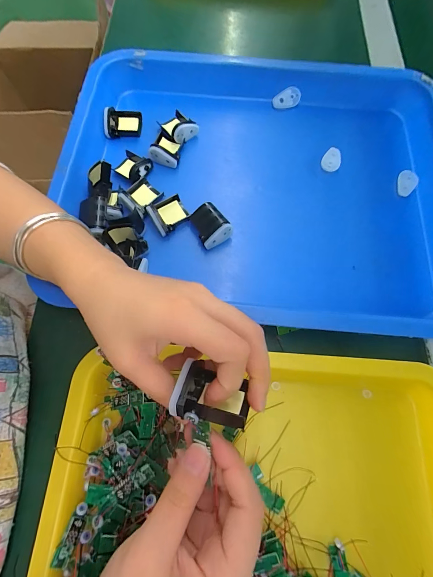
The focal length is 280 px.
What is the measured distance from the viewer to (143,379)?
0.166 m

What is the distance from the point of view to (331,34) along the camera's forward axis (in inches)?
19.15

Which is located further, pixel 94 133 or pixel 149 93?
pixel 149 93

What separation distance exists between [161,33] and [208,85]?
27.2 cm

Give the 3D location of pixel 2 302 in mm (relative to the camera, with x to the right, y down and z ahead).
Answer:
(-191, 13, 251)

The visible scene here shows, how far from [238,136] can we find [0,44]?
102.4 cm

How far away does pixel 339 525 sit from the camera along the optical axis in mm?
233

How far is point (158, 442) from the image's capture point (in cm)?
23.8

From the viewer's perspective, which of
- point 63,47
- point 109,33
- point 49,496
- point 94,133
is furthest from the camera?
point 63,47

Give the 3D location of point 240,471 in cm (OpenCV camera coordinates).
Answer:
(1.3, 9.7, 14.8)

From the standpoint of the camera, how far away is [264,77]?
35.8 cm

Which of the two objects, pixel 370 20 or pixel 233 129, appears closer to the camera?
pixel 233 129

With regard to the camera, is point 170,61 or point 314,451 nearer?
point 314,451

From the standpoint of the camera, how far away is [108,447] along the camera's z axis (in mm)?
229

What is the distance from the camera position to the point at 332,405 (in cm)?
26.8

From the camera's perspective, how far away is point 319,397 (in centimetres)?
26.9

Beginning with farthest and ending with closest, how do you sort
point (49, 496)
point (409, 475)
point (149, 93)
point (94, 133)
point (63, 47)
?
point (63, 47)
point (149, 93)
point (94, 133)
point (409, 475)
point (49, 496)

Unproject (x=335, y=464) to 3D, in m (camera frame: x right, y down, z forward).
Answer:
(0.107, 0.158, 0.254)

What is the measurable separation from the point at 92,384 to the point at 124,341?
11.2 centimetres

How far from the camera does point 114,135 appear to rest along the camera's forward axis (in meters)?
0.350

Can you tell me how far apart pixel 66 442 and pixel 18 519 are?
79mm

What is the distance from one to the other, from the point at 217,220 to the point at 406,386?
0.235 m

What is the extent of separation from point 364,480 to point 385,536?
39mm
